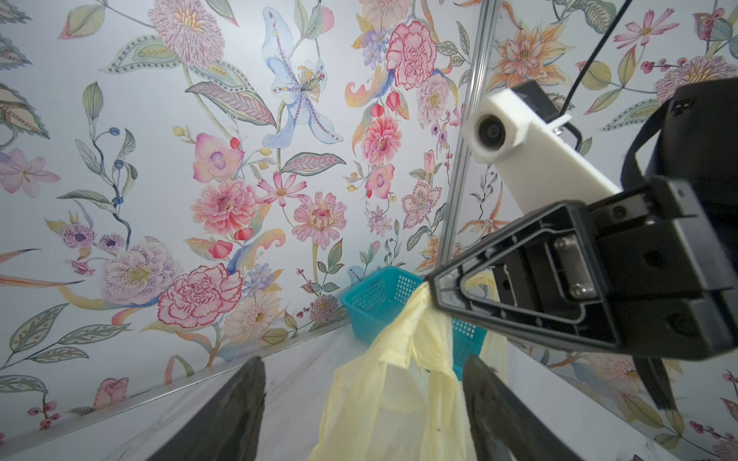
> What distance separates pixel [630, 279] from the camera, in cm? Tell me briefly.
Relative to the camera, pixel [630, 279] sits at a depth of 11.2 centimetres.
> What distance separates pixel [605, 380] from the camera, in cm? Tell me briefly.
Relative to the camera, pixel [605, 380] sits at a depth of 61.4 centimetres.
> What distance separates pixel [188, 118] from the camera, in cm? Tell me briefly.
Relative to the camera, pixel [188, 118] sits at a depth of 45.4 centimetres.
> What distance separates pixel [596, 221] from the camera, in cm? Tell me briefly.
Relative to the camera, pixel [596, 221] sits at a depth of 12.7 centimetres.
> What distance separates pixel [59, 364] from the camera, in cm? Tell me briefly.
Relative to the camera, pixel [59, 364] sits at a depth of 44.1 centimetres.
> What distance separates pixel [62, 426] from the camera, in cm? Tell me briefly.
Relative to the camera, pixel [62, 426] sits at a depth of 44.8 centimetres.
